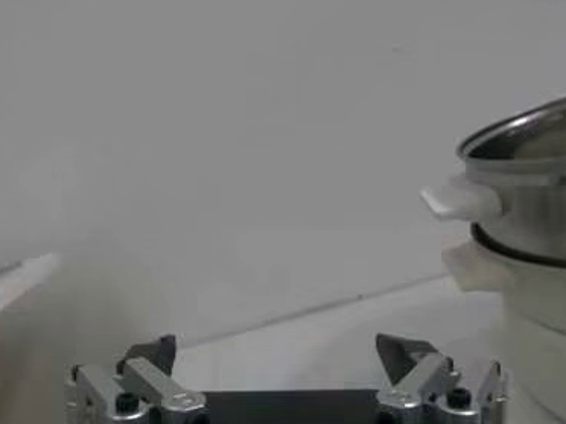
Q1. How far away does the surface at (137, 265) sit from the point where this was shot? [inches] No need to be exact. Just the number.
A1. 29

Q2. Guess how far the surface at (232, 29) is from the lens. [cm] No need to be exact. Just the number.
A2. 66

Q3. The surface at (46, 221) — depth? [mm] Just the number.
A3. 717

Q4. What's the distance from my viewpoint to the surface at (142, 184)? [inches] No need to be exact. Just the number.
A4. 28

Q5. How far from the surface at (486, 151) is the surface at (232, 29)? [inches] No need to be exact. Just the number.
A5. 15

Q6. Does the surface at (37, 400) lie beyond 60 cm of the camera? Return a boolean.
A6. True

